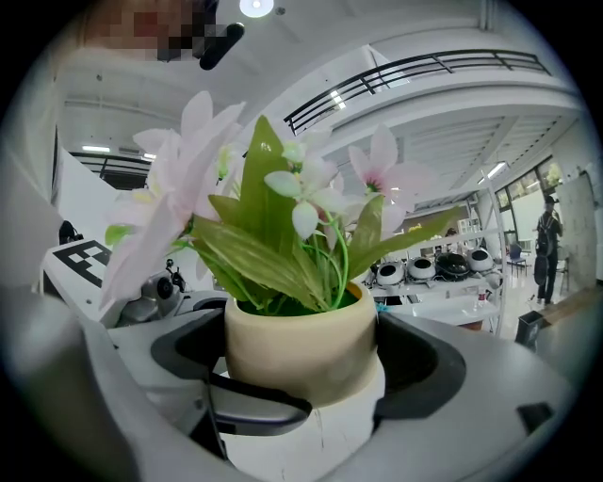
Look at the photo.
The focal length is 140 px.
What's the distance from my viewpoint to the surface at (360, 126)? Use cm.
~125.5 centimeters.
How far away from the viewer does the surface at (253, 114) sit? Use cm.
~285.2 centimeters.
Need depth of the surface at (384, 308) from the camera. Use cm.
~160.9 centimeters.
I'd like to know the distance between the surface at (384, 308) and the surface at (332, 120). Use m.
~2.415 meters.
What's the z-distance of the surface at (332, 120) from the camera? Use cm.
~134.8 centimeters.
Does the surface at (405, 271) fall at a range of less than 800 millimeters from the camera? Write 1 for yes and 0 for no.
0
